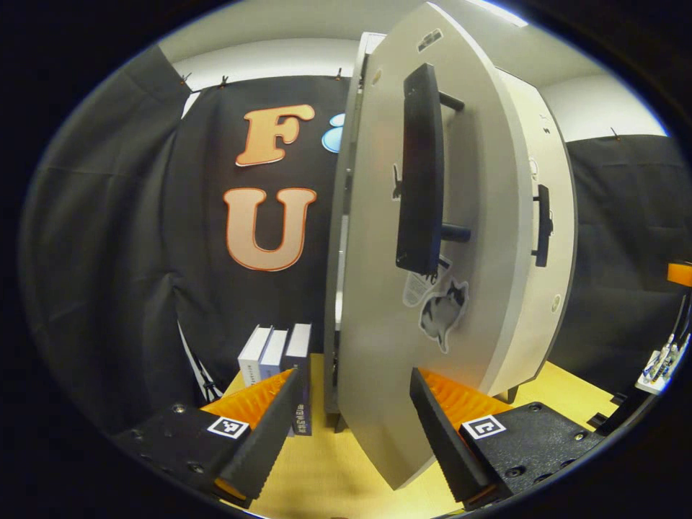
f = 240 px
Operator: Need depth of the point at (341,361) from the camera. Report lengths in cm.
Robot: 31.4 cm
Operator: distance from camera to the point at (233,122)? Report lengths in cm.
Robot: 67.3 cm
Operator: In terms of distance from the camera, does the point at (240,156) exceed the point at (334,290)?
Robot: Yes
